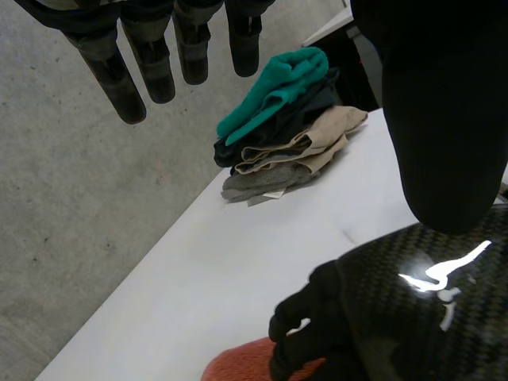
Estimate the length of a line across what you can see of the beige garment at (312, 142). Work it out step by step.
Physical size ~ 26.8 cm
Opposite edges: (247, 173), (367, 117)
Size in the image = sqrt((367 - 247)**2 + (173 - 117)**2) = 132 px
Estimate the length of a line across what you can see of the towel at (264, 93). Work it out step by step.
Physical size ~ 23.3 cm
Opposite edges: (217, 129), (321, 51)
Size in the image = sqrt((321 - 217)**2 + (129 - 51)**2) = 130 px
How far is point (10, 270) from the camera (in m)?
0.53
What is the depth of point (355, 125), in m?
0.62
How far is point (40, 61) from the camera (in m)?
0.63
